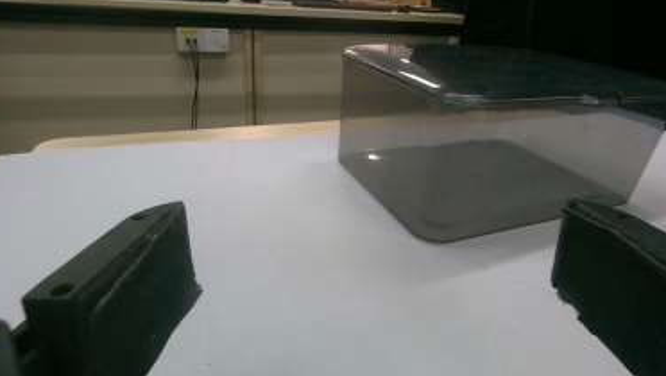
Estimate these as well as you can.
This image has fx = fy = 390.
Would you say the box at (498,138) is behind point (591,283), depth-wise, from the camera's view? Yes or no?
Yes
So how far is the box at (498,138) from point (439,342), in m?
About 0.126 metres
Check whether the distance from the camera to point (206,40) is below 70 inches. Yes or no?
Yes
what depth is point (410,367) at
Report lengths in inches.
About 7.0 inches
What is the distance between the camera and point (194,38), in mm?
About 1298 millimetres
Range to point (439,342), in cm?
About 19.2 centimetres
